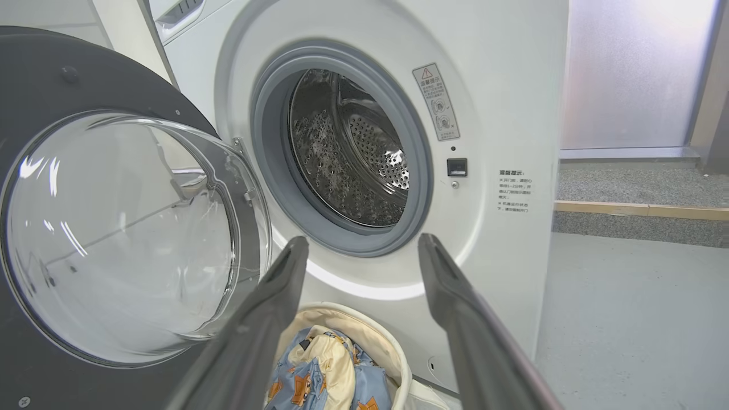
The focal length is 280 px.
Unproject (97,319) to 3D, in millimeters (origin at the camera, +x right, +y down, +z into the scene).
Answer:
(-268, 117, 270)

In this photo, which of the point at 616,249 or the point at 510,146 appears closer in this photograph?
the point at 510,146

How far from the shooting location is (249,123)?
0.497m

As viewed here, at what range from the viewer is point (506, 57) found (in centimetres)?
24.4

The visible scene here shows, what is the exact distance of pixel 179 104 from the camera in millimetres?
392

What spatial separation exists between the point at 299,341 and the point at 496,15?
58.5 centimetres

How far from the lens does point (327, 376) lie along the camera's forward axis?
0.442m

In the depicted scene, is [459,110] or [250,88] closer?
[459,110]

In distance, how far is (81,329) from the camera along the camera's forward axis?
25.5cm

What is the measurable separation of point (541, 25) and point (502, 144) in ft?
0.340

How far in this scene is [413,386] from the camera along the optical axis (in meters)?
0.406

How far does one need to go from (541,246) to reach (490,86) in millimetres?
181

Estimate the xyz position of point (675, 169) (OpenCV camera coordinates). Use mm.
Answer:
(1061, -116, 899)

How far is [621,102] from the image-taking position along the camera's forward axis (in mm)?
967

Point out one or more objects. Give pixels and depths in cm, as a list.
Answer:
- clothes (324, 370): 45.5 cm

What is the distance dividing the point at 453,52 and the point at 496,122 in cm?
8.0

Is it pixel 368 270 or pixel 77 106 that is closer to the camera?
pixel 77 106

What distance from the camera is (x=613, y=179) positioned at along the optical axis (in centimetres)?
93.4
